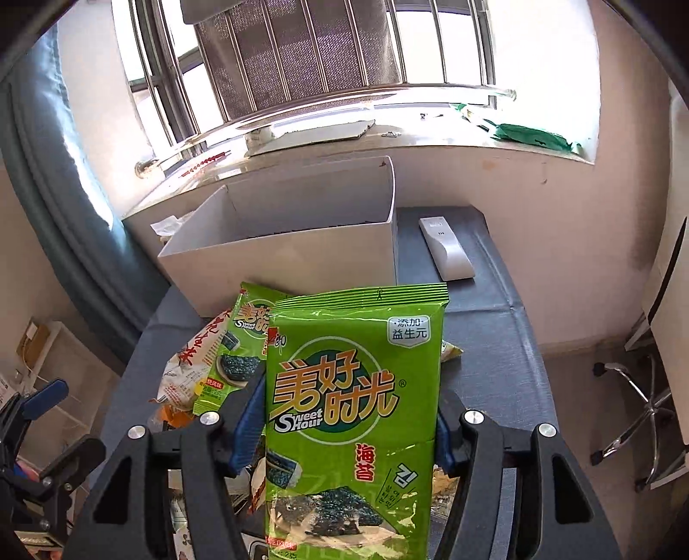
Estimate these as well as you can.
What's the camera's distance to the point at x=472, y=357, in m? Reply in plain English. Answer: It's 0.243 metres away.
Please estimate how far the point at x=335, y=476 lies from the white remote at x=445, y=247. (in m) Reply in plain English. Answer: It's about 0.311 metres.
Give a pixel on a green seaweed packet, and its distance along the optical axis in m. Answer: x=353, y=413, 0.089 metres
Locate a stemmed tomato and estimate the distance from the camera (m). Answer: There isn't a stemmed tomato in this view.
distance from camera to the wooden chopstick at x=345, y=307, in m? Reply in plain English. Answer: This photo doesn't show any wooden chopstick.
